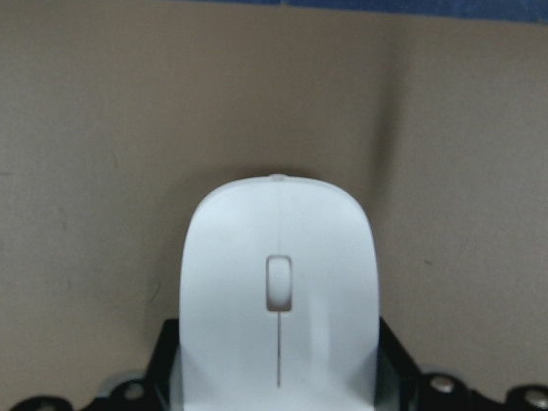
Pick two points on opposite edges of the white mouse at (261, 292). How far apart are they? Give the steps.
True size ≈ 5.6 cm
Edge pixels: (181, 292), (377, 292)
Size in the image = 377 - 181 = 196 px
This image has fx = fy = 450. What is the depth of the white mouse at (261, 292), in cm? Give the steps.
Distance = focal length × true size / size in the image = 450 × 5.6 / 196 = 12.9 cm
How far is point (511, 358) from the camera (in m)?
0.154
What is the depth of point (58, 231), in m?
0.150
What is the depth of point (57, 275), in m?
0.154
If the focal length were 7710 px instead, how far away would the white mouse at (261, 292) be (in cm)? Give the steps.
Distance = focal length × true size / size in the image = 7710 × 5.6 / 196 = 220.3 cm
